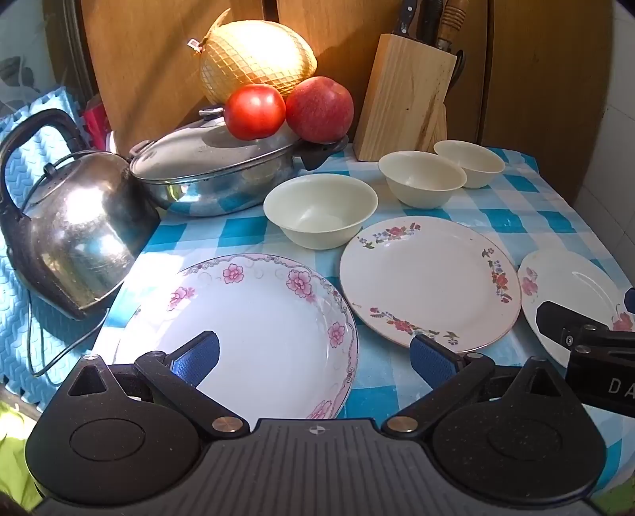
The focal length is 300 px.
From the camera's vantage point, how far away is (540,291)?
0.766 ft

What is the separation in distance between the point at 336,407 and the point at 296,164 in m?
0.286

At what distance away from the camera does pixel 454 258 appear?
0.279m

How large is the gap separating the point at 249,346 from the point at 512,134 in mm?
627

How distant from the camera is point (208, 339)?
12.1cm

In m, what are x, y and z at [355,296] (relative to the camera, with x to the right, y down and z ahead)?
(0.032, 0.023, 0.245)

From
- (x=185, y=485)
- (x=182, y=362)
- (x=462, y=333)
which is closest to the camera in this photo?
(x=185, y=485)

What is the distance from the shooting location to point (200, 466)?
0.148 feet

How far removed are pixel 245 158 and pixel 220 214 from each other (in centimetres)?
9.1

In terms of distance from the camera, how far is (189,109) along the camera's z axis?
0.471 m

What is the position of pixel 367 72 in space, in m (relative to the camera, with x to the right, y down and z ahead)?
(0.087, -0.334, 0.422)

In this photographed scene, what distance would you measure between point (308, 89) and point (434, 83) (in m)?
0.220

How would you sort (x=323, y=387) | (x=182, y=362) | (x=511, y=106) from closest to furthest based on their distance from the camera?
1. (x=182, y=362)
2. (x=323, y=387)
3. (x=511, y=106)

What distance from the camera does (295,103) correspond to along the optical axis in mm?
299

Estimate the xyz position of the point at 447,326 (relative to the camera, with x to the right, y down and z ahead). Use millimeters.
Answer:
(106, 47, 221)

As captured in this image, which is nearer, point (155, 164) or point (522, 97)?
point (155, 164)

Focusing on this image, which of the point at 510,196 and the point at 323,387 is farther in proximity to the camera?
the point at 510,196

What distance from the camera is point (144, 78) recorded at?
1.344ft

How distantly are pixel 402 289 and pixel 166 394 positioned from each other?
22.3cm

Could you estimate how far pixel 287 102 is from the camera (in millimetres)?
310

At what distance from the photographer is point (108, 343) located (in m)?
0.233

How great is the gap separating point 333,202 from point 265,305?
0.153 m

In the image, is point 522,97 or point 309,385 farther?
point 522,97
